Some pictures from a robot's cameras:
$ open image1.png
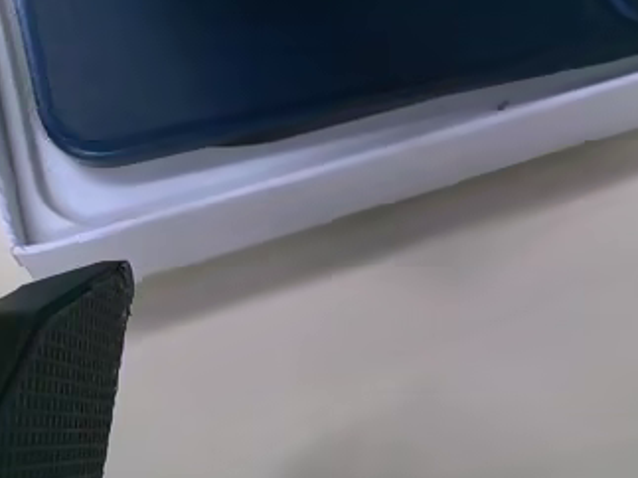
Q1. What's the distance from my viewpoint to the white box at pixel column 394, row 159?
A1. The depth is 14.7 cm.

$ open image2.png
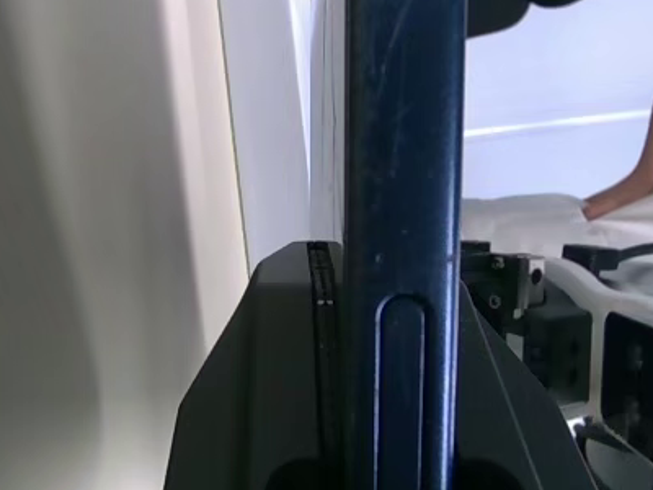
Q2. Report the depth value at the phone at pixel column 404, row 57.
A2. 5.6 cm.

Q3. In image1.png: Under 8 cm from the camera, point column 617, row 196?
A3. no

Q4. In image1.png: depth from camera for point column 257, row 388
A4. 14.6 cm, roughly.

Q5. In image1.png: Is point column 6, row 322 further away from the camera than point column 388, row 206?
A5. no

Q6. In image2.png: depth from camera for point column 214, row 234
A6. About 16.9 cm.

